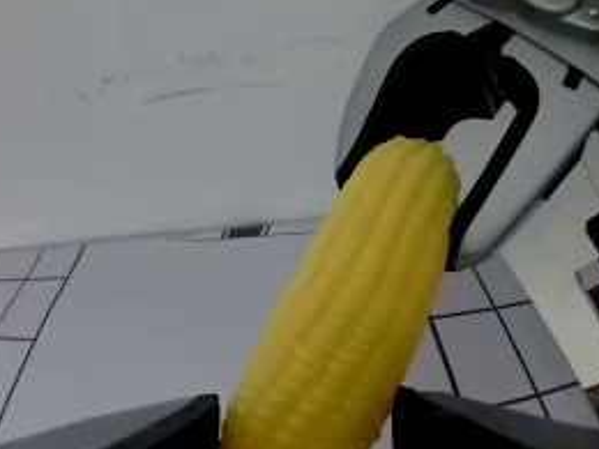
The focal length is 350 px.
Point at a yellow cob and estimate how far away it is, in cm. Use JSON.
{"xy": [344, 335], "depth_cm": 9.1}
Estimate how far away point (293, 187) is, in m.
0.302
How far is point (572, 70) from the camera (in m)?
0.106
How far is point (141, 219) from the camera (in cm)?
31.1
